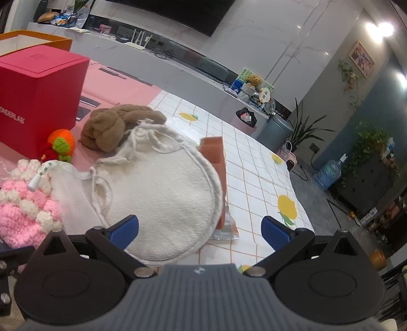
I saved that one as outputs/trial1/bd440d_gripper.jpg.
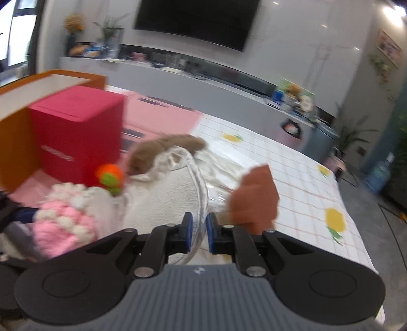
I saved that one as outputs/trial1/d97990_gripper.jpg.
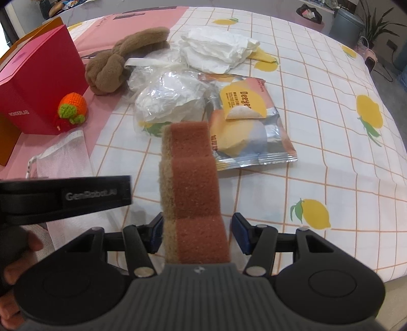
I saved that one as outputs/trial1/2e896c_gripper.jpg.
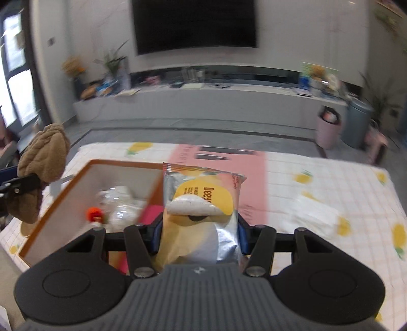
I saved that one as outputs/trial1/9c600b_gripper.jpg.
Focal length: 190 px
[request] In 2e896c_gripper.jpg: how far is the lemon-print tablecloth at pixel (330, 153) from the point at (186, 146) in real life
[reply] ~0.18 m
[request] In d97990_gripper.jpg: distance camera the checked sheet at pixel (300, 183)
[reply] ~0.44 m
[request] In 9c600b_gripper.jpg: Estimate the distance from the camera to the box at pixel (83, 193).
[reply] ~0.39 m
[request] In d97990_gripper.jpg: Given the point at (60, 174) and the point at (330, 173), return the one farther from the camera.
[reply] the point at (330, 173)
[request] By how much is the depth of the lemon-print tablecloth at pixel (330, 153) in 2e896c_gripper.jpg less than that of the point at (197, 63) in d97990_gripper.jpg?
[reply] 1.55 m
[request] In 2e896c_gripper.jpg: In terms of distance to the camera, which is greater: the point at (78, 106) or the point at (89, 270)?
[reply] the point at (78, 106)
